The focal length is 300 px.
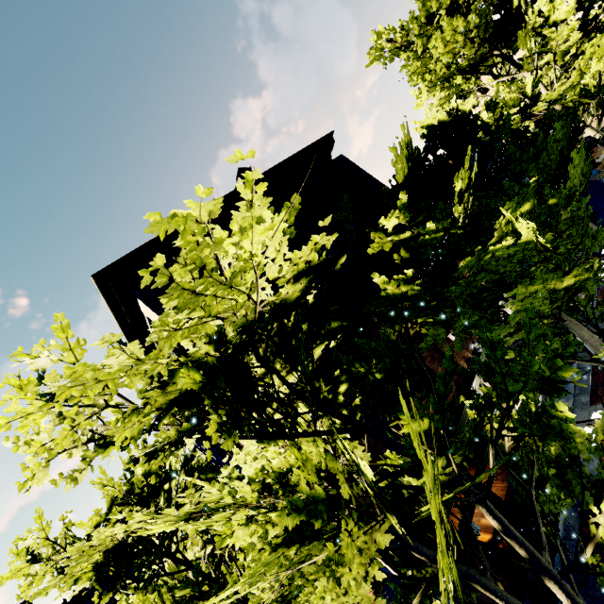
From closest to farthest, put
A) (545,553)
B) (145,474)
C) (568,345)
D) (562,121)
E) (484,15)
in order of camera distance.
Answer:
(568,345)
(545,553)
(145,474)
(562,121)
(484,15)

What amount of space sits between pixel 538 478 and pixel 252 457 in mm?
8828

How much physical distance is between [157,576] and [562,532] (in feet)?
35.0

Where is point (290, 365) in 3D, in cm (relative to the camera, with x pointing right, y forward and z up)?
(-19, 491, -104)

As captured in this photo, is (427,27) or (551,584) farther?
(427,27)

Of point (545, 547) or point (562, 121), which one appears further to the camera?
point (562, 121)

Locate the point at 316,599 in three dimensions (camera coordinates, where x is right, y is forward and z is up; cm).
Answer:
(15, 308, -303)

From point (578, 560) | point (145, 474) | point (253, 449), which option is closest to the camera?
point (578, 560)

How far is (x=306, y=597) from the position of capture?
393cm

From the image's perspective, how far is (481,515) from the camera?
10.8 meters

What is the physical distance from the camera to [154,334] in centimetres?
238

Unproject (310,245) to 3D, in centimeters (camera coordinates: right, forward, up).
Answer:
(8, 285, 53)

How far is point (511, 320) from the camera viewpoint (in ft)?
22.7

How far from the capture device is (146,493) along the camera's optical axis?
28.4 feet

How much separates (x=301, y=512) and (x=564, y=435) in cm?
243

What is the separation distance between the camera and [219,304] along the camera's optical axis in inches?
102

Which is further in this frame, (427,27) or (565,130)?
(427,27)

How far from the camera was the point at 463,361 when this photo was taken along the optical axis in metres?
10.1

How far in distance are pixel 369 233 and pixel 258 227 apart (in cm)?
624

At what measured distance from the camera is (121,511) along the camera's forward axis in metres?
8.02

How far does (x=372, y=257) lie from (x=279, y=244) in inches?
385

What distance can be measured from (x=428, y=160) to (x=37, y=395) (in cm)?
1202

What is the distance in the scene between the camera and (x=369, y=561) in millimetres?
3219
